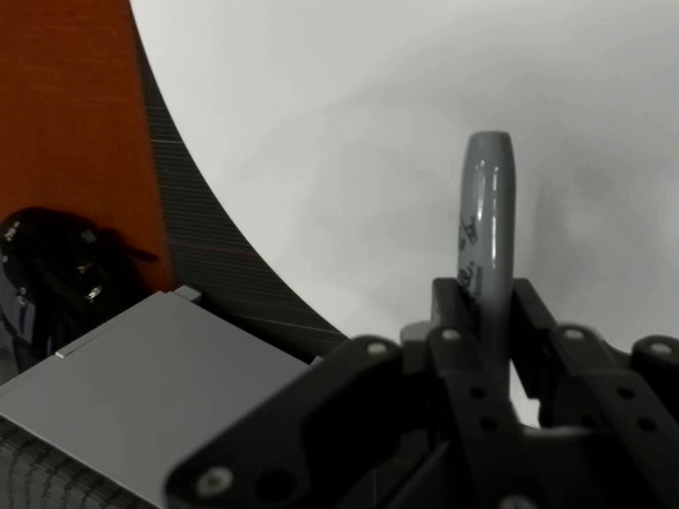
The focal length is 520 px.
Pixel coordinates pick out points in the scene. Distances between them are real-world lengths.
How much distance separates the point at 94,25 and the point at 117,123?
218 mm

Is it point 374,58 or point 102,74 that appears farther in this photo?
point 102,74

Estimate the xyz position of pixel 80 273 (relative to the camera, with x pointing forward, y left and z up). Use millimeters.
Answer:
(1424, 670, -49)

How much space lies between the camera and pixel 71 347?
110.0cm

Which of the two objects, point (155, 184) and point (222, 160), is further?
point (155, 184)

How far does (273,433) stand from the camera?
0.310 ft

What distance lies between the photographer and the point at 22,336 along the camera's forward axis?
150.3cm

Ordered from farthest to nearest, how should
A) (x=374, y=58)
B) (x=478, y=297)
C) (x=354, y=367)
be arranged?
1. (x=374, y=58)
2. (x=478, y=297)
3. (x=354, y=367)

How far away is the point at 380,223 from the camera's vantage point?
0.33 m

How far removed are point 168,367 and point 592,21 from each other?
106.8 cm

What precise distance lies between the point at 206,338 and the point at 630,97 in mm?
1113

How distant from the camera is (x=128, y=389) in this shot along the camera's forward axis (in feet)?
3.46

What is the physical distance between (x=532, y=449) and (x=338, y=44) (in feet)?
0.84

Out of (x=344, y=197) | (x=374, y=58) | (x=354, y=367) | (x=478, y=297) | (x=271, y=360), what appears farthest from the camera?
(x=271, y=360)

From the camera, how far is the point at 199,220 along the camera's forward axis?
4.266 ft

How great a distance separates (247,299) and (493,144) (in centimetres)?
120.0

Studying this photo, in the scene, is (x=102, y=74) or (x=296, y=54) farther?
(x=102, y=74)

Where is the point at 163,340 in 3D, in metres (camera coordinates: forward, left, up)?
(1.186, 0.384, -0.189)

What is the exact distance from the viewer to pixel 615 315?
29.3cm

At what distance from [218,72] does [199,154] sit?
57 millimetres

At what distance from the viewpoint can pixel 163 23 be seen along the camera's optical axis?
330mm

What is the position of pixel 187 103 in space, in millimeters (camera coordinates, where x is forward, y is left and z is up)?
(345, 97, 97)

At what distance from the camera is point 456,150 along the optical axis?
29.0cm
